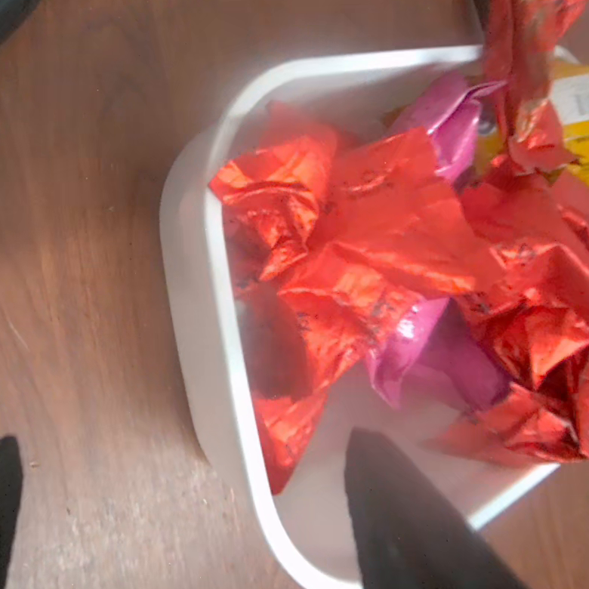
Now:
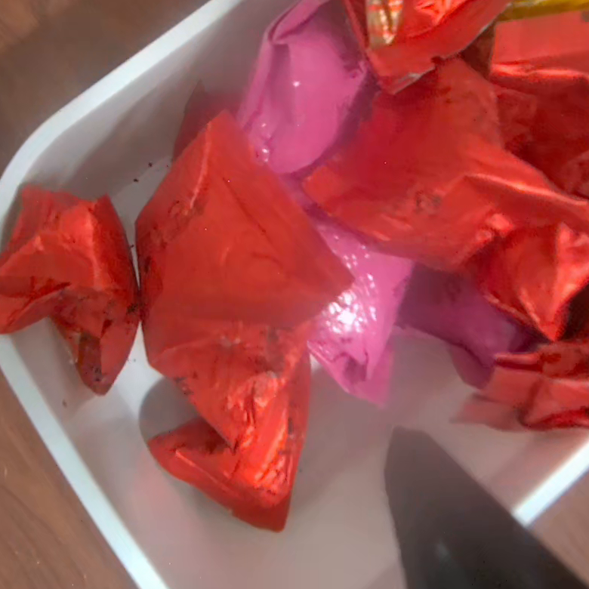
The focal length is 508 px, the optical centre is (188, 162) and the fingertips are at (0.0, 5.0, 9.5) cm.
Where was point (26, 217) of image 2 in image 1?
[278, 122]
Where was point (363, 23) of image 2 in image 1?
[510, 122]
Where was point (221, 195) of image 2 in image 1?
[408, 182]
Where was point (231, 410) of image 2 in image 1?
[324, 359]
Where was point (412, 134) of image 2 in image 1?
[516, 207]
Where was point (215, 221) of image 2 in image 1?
[400, 198]
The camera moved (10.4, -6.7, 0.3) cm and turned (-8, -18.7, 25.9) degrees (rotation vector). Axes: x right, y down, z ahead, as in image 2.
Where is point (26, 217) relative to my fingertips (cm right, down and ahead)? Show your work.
Same point in image 1: (278, 122)
Lens distortion: small
Corrected for the turn = (278, 122) rotated by (8, 18.7, -25.9) degrees = (416, -39)
Shift in x = 416 - 26 = 390 px
Pixels from centre = 416 - 188 = 228 px
Depth = (focal length * move right - pixels from centre * move ahead) / shift = (508 * 10.4 - 228 * 0.3) / 390 = (5283.2 - 68.4) / 390 = 5214.8 / 390 = 13.4 cm
Right of the camera = (x - centre x) * depth / focal length = (26 - 188) * 13.4 / 508 = -4.3 cm
Down from the camera = (y - centre y) * depth / focal length = (217 - 162) * 13.4 / 508 = 1.5 cm
From the fingertips = (right, down, depth) - fingertips = (-4.3, 1.5, 13.4) - (0.0, 5.0, 9.5) = (-4.3, -3.5, 3.9) cm
Would closing now pinch that exact spot? no
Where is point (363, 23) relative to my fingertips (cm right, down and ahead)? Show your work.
Same point in image 1: (510, 122)
Lens distortion: small
Corrected for the turn = (510, 122) rotated by (8, 18.7, -25.9) degrees = (740, -213)
Shift in x = 740 - 363 = 377 px
Pixels from centre = 740 - 188 = 552 px
Depth = (focal length * move right - pixels from centre * move ahead) / shift = (508 * 10.4 - 552 * 0.3) / 377 = (5283.2 - 165.6) / 377 = 5117.6 / 377 = 13.6 cm
Right of the camera: about 4.7 cm
Down from the camera: about -3.5 cm
From the fingertips = (right, down, depth) - fingertips = (4.7, -3.5, 13.6) - (0.0, 5.0, 9.5) = (4.7, -8.5, 4.1) cm
Would closing now pinch that exact spot? no
